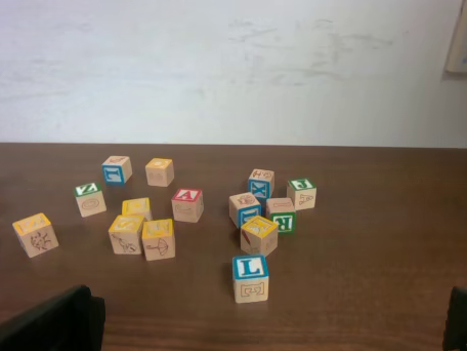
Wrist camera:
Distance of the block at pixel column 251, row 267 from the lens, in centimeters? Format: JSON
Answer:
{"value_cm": 30.4}
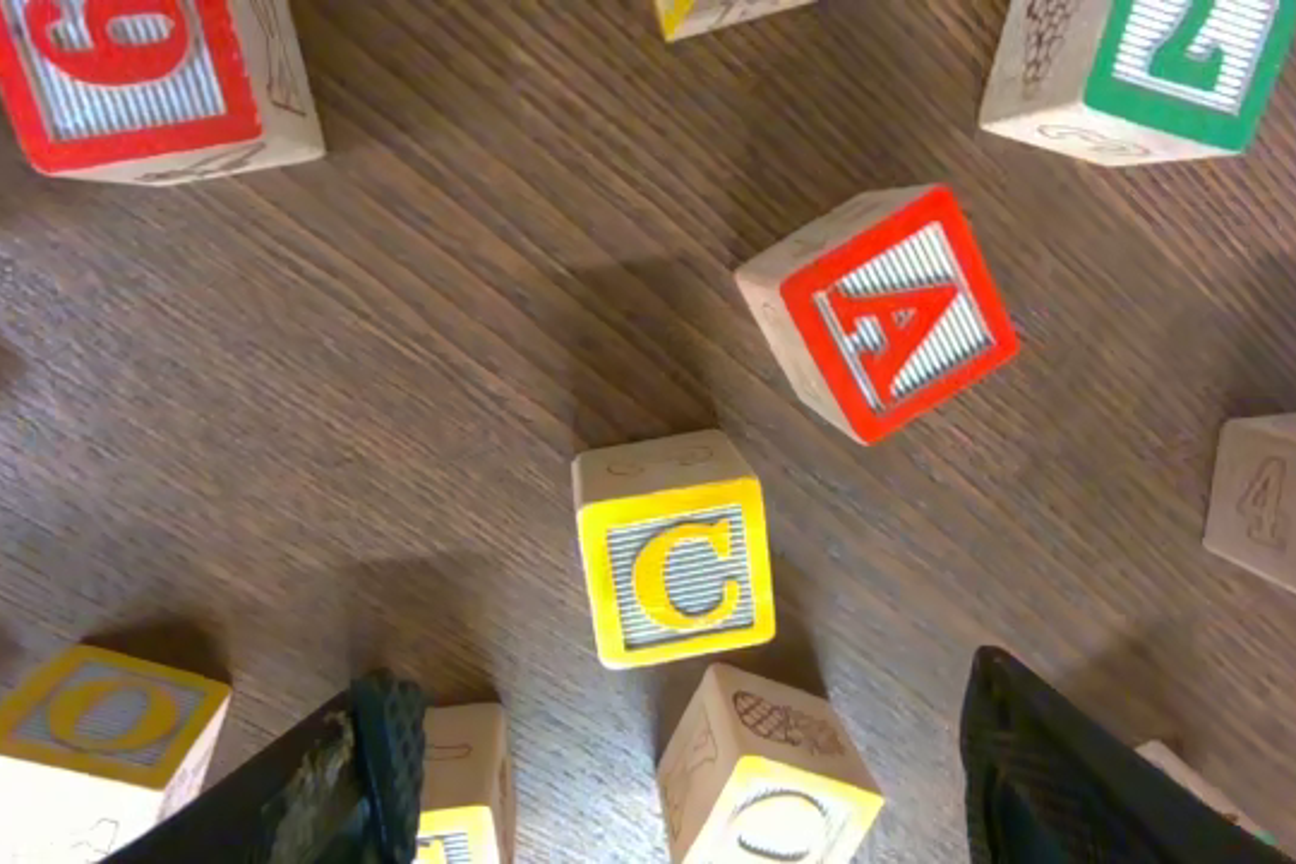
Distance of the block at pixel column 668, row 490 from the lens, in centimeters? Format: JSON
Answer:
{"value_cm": 12.2}
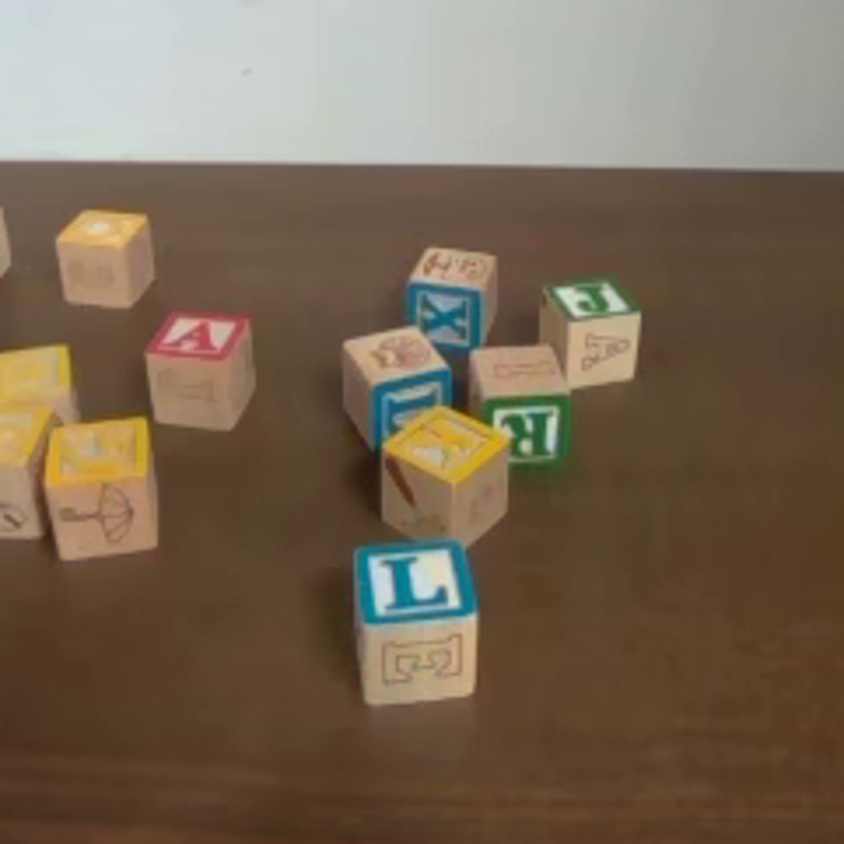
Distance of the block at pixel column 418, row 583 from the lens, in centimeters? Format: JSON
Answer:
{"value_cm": 30.4}
